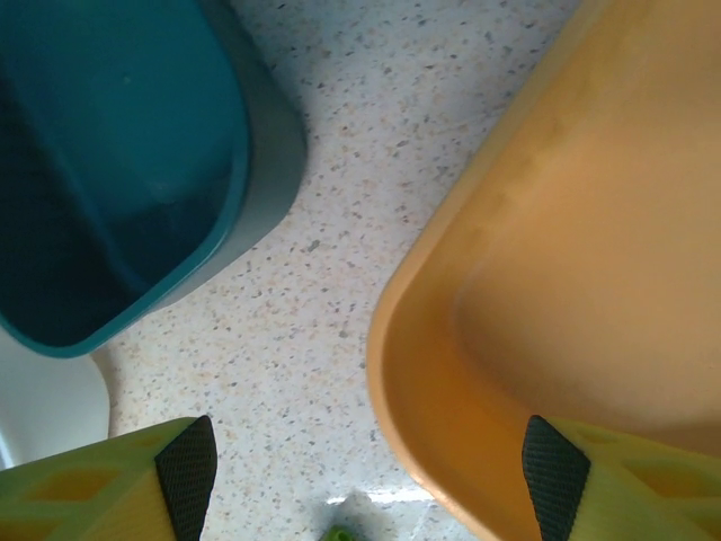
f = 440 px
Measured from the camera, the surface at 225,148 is 21.2 cm away.
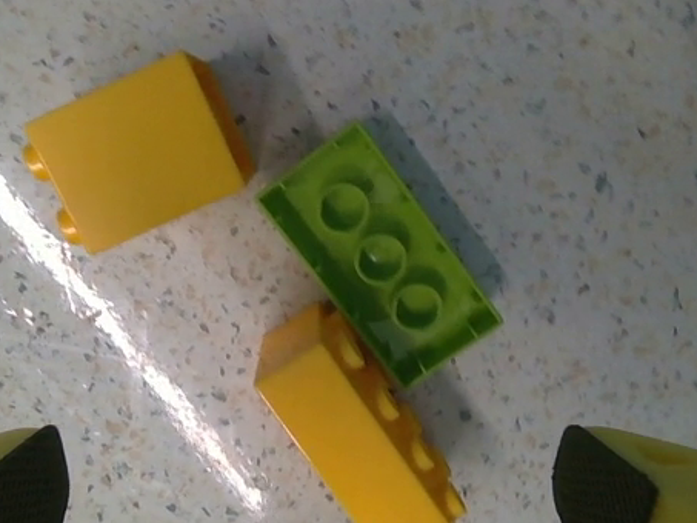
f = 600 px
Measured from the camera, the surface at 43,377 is 16.6 cm away.
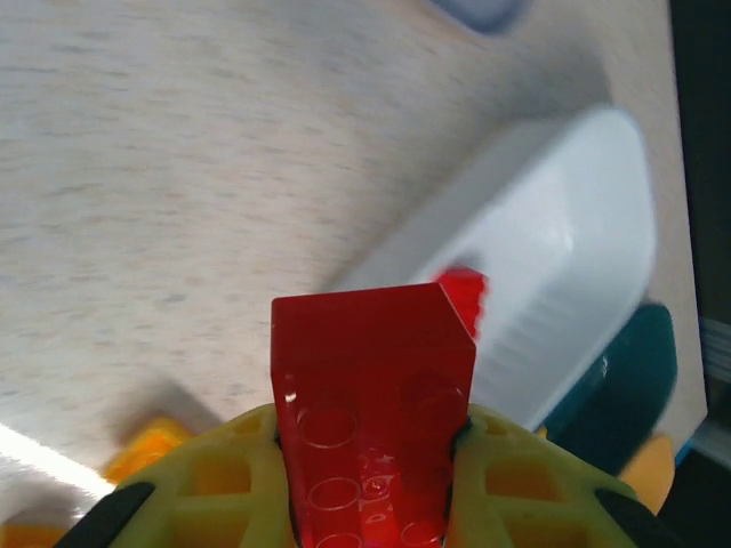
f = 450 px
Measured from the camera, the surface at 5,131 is 16.2 cm away.
